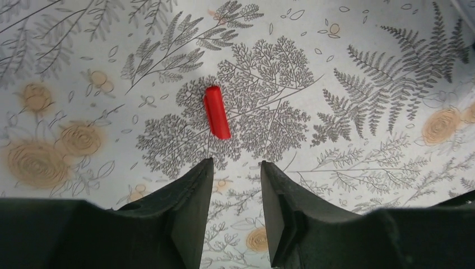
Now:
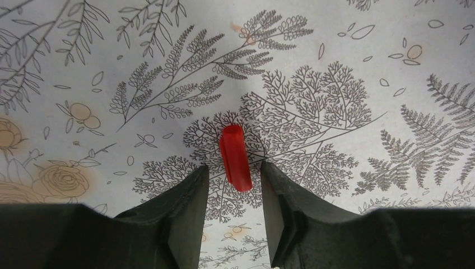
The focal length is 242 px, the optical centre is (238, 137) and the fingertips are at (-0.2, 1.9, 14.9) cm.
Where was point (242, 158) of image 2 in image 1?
[222, 115]
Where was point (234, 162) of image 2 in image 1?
[216, 119]
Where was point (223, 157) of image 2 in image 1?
[207, 114]
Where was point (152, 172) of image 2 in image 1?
[152, 129]
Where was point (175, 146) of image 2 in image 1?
[169, 106]
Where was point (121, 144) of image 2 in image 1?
[128, 105]
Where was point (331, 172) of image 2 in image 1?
[291, 126]
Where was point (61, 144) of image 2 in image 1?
[81, 106]
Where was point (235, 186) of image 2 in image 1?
[218, 140]
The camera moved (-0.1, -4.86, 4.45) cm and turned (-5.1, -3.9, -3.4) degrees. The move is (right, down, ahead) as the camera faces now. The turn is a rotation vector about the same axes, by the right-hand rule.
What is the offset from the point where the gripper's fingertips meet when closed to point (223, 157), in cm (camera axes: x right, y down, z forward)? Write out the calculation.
Match in image 1: (207, 114)
Lens distortion: small
Without the rotation = (207, 114) rotated by (5.1, 3.9, 3.4) degrees = (225, 91)
Parallax in y = 91 - 157 = -66 px
Pixels from centre = 91 - 137 = -46 px
Depth = (focal length * move down - pixels from centre * move ahead) / parallax = (242 * (-4.86) - (-46) * 4.45) / (-66) = (-1176.12 - (-204.7)) / (-66) = -971.42 / (-66) = 14.7 cm
Right of the camera = (x - centre x) * depth / focal length = (223 - 238) * 14.7 / 242 = -0.9 cm
Down from the camera = (y - centre y) * depth / focal length = (157 - 137) * 14.7 / 242 = 1.2 cm
Offset = (right, down, depth) - fingertips = (-0.9, 1.2, 14.7) - (-0.2, 1.9, 14.9) = (-0.7, -0.7, -0.2) cm
Would the fingertips close on that exact spot? yes
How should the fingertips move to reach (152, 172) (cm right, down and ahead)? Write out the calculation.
Match in image 1: (152, 129)
Lens distortion: small
Without the rotation = (152, 129) rotated by (5.1, 3.9, 3.4) degrees = (171, 103)
Parallax in y = 103 - 172 = -69 px
Pixels from centre = 103 - 137 = -34 px
Depth = (focal length * move down - pixels from centre * move ahead) / parallax = (242 * (-4.86) - (-34) * 4.45) / (-69) = (-1176.12 - (-151.3)) / (-69) = -1024.82 / (-69) = 14.9 cm
Right of the camera = (x - centre x) * depth / focal length = (152 - 238) * 14.9 / 242 = -5.3 cm
Down from the camera = (y - centre y) * depth / focal length = (172 - 137) * 14.9 / 242 = 2.2 cm
Offset = (right, down, depth) - fingertips = (-5.3, 2.2, 14.9) - (-0.2, 1.9, 14.9) = (-5.1, 0.3, 0.0) cm
Would the fingertips close on that exact spot? no
